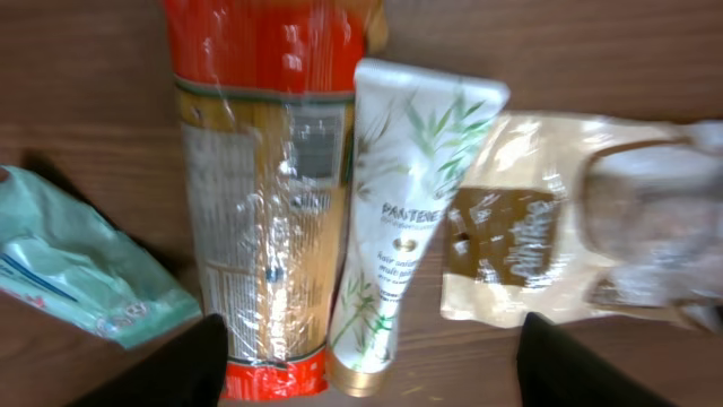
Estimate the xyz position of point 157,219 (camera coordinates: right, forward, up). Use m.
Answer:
(-0.130, 0.229, -0.009)

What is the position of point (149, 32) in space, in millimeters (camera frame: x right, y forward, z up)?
(-103, 175, 83)

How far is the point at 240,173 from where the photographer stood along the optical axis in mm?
184

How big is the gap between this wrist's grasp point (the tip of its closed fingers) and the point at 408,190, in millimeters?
108

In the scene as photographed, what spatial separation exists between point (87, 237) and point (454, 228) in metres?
0.22

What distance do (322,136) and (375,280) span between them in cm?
8.9

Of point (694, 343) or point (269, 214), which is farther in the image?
point (694, 343)

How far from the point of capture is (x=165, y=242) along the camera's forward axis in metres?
0.24

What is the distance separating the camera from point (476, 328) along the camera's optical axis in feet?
0.99

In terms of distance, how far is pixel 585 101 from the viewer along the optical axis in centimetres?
20.7

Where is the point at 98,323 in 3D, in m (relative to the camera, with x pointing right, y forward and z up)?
(-0.169, 0.231, -0.076)

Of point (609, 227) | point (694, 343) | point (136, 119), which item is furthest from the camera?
point (694, 343)

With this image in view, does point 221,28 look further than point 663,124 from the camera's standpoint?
No

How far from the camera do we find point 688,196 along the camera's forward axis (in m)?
0.22

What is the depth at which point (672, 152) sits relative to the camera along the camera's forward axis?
0.21m

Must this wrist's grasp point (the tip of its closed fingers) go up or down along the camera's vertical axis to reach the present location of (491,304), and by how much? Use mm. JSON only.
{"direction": "down", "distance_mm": 38}

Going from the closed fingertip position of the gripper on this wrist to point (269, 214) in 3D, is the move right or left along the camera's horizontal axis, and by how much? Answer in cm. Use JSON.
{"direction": "left", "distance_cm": 5.0}

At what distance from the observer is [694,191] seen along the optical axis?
0.720 feet

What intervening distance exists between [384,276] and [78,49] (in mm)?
195

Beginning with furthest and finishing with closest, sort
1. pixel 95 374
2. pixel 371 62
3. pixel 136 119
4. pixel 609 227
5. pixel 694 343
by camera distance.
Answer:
pixel 694 343 → pixel 95 374 → pixel 609 227 → pixel 136 119 → pixel 371 62

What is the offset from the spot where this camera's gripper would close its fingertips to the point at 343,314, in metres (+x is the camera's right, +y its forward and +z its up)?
(-0.012, 0.138, -0.036)

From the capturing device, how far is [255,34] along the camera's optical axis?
15.4 centimetres

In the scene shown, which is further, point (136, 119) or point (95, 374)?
point (95, 374)

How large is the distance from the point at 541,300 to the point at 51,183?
31.1 centimetres

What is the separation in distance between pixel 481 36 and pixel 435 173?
0.07 m

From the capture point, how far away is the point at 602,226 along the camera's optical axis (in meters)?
0.22

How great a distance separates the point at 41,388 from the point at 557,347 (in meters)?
0.41
